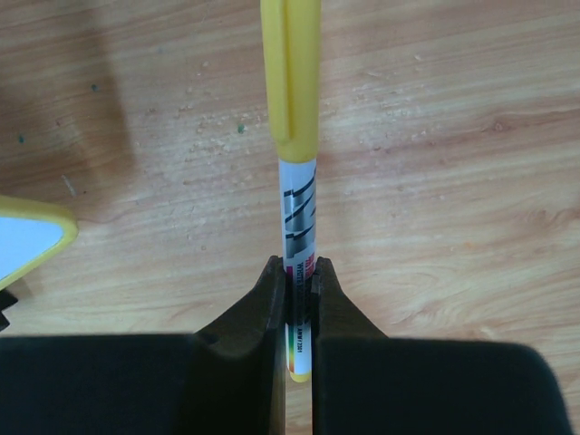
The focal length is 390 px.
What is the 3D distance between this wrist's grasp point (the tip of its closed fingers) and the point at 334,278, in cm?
3.4

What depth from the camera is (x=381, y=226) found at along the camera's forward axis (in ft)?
0.667

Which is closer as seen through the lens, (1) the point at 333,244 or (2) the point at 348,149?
(2) the point at 348,149

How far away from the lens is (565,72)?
16.6 cm

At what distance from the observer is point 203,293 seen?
0.226 m

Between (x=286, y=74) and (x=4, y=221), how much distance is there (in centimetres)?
12.4

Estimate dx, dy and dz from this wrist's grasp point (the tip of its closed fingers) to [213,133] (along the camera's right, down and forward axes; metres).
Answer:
(-0.041, -0.058, 0.037)

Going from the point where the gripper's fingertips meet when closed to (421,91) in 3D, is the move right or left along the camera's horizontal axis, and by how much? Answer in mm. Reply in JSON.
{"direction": "right", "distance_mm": 55}

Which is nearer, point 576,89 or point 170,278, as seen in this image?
point 576,89

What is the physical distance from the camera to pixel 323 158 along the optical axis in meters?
0.189

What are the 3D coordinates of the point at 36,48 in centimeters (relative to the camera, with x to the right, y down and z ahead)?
(-10.8, -7.3, 17.4)

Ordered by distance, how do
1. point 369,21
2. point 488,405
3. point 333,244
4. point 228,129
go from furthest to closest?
point 333,244, point 228,129, point 369,21, point 488,405

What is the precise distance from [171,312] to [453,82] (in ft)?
0.638

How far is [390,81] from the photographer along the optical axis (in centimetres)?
17.2

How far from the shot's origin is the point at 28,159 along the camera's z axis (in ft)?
0.643

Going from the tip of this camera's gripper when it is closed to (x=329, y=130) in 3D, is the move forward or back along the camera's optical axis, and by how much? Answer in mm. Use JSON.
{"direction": "forward", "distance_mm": 34}

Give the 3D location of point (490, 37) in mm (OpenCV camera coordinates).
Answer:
(88, -79, 162)

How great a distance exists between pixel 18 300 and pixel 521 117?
286 millimetres

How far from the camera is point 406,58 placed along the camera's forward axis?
0.168m

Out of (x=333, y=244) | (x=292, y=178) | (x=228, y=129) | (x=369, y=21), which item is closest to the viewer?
(x=292, y=178)

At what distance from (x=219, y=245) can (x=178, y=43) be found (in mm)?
99

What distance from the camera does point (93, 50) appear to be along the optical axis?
6.81 inches

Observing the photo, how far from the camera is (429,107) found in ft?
0.577

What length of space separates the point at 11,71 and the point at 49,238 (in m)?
0.076

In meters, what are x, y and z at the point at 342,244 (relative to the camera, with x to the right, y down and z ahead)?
(0.028, 0.014, 0.209)

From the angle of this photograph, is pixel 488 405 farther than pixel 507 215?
No

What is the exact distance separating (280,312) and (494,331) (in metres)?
0.195
